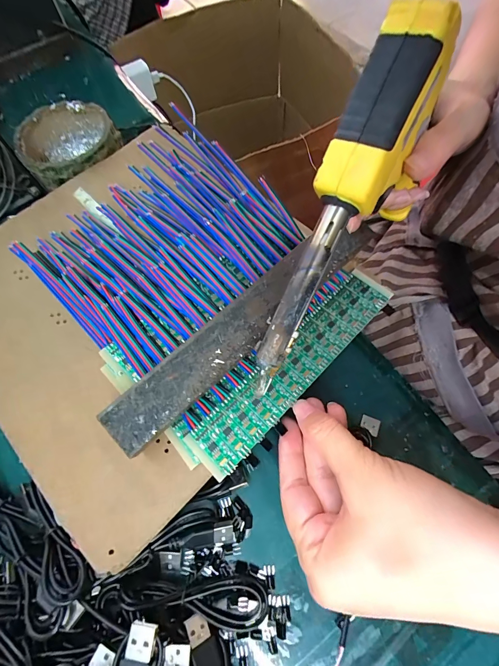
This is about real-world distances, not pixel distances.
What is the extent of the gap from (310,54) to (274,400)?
1.24 m

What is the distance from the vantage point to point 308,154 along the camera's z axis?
0.62m

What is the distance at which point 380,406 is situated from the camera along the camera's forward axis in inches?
8.88

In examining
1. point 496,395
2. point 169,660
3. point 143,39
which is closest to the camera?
point 169,660

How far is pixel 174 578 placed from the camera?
18.7 cm

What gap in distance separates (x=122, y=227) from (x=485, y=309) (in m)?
0.27

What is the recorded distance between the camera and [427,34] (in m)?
0.12

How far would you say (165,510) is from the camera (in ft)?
0.58

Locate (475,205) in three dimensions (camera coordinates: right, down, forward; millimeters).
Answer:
(146, -82, 202)

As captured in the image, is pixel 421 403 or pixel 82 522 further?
pixel 421 403

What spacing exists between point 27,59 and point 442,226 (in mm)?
470

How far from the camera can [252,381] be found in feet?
0.65

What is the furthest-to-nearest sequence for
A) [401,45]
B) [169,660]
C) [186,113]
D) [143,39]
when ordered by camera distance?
1. [143,39]
2. [186,113]
3. [169,660]
4. [401,45]

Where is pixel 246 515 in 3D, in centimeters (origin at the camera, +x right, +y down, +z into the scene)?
(-0.2, 11.6, 20.1)

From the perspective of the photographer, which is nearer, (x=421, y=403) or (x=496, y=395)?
(x=421, y=403)

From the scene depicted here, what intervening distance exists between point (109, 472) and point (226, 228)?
0.18 meters

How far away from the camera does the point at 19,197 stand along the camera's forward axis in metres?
0.29

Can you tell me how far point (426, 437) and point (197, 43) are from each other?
0.93m

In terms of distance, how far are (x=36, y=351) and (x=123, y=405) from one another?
0.304 ft

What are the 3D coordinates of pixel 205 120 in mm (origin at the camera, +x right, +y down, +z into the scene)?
(-126, -602, 891)

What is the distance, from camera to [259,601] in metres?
0.18

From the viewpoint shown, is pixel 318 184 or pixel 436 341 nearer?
pixel 318 184

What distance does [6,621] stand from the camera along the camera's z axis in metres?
0.17
